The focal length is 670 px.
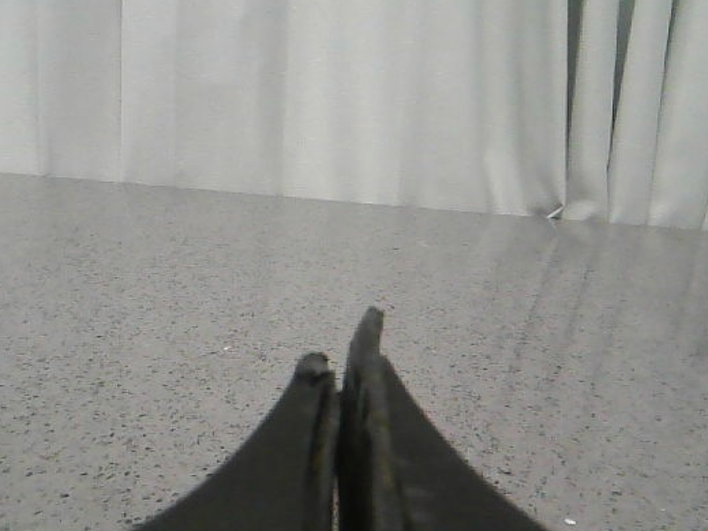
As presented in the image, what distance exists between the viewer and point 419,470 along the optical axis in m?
0.08

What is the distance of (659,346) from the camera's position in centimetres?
45.9

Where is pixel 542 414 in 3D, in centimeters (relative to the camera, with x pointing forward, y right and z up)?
(35.4, 9.9, -7.8)

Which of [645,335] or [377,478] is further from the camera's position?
[645,335]

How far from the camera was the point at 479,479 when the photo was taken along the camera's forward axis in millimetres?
80

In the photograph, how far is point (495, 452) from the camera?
1.033 feet

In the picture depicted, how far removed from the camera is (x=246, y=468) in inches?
3.12

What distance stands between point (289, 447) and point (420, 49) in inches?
27.99

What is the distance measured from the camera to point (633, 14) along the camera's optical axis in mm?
746

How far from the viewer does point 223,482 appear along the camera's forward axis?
76 mm

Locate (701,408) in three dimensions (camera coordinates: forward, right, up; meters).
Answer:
(0.377, 0.193, -0.079)

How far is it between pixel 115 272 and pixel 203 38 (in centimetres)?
33.9

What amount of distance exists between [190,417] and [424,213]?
504 mm

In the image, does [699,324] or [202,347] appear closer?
[202,347]

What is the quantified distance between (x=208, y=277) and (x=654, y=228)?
56.6cm

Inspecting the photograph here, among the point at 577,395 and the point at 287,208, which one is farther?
the point at 287,208

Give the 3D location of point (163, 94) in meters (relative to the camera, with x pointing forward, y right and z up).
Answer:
(0.741, -0.212, 0.190)

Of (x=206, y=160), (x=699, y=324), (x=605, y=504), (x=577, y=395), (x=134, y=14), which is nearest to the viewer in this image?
(x=605, y=504)

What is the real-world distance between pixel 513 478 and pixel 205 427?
14.0cm

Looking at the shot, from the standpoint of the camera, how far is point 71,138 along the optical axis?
753 millimetres

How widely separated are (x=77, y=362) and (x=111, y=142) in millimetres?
459

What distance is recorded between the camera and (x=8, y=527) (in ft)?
0.79

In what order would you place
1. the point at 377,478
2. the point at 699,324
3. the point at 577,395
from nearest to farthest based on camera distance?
the point at 377,478, the point at 577,395, the point at 699,324
